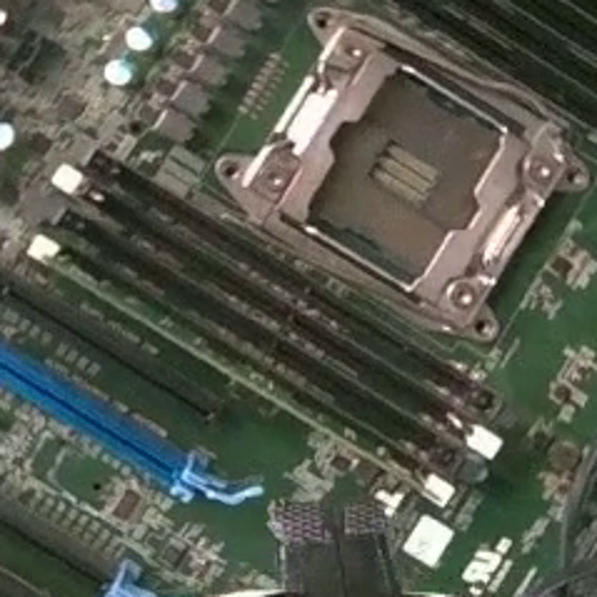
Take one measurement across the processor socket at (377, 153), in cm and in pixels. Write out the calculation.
True span: about 8.4 cm
Opposite edges: (293, 102), (521, 240)
Span in pixels = sqrt((521 - 293)^2 + (240 - 102)^2) = 267 px
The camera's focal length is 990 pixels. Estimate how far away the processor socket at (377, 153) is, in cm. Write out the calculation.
Distance = focal length * true span / span in pixels = 990 * 8.4 / 267 = 31.1 cm
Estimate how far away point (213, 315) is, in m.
0.307
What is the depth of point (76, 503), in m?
0.309
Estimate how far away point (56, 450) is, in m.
0.309
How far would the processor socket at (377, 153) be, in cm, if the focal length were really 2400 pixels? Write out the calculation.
Distance = focal length * true span / span in pixels = 2400 * 8.4 / 267 = 75.5 cm
